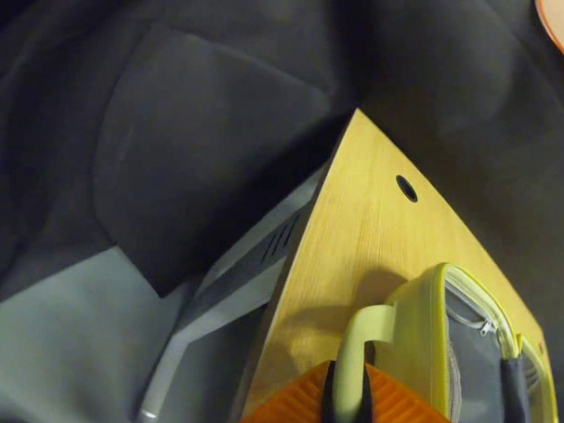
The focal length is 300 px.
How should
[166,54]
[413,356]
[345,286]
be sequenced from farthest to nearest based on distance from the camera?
[166,54], [345,286], [413,356]

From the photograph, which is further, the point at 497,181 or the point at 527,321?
the point at 527,321

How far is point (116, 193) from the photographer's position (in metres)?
0.635

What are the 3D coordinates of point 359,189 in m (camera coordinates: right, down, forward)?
(0.100, -0.035, 0.382)

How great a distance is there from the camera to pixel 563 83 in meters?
0.294

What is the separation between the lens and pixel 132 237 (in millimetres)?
742

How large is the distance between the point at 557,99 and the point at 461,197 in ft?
1.153

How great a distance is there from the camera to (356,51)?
0.477 meters

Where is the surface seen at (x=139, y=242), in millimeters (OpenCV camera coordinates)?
(-400, 81, 760)

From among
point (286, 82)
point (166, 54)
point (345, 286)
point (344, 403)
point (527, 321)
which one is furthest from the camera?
point (527, 321)

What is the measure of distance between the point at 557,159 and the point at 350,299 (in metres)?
0.553

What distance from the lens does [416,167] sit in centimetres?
61.8

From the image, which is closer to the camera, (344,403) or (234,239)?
(344,403)

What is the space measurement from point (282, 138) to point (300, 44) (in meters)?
0.237

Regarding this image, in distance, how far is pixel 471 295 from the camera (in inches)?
11.09

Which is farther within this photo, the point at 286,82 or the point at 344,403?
the point at 286,82

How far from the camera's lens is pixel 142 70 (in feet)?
1.427

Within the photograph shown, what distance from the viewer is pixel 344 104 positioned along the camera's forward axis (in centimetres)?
58.7

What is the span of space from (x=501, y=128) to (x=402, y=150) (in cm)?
22.4

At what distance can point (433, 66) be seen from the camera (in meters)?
0.422

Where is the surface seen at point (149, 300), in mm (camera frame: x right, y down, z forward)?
(-472, 321, 912)

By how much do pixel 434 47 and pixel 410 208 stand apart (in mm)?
334

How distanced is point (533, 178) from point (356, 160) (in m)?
0.411
